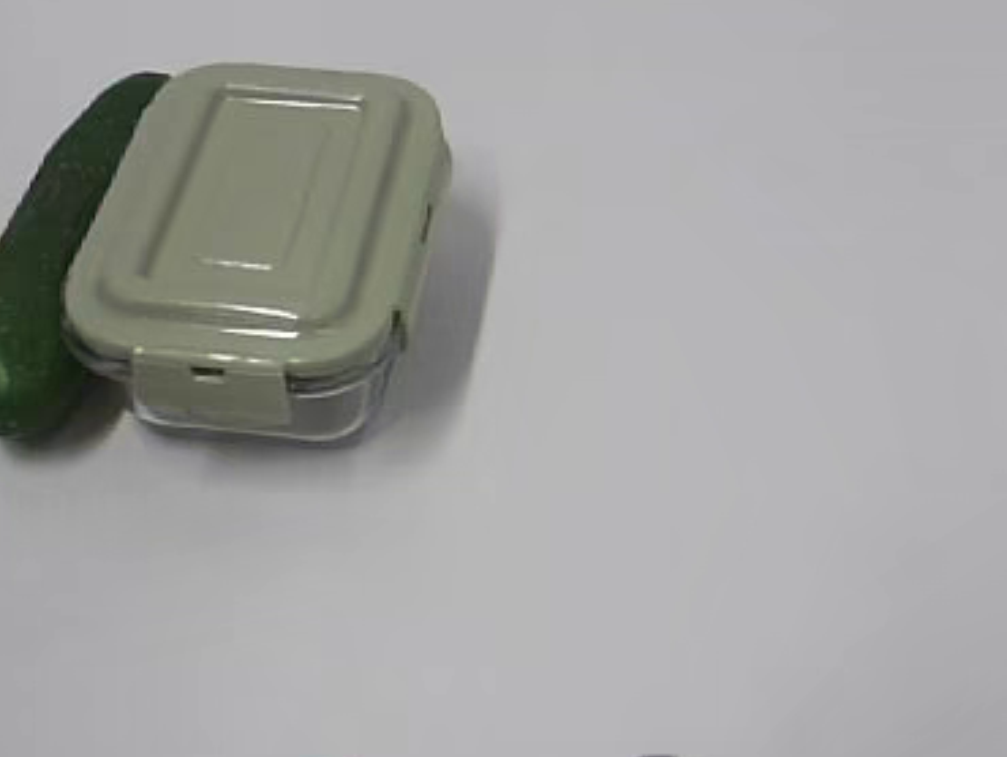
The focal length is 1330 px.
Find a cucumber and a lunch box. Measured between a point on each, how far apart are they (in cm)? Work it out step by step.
Cucumber: at (20, 379), depth ≈ 41.7 cm
Lunch box: at (243, 281), depth ≈ 40.4 cm
Offset across the image ≈ 7.7 cm
Depth offset = 41.7 − 40.4 = 1.3 cm
Straight-line distance = √(offset across the image² + depth offset²) = √(7.7² + 1.3²) = 7.8 cm
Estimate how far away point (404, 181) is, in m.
0.43
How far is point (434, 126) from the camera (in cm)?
45.3
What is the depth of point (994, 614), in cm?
39.1
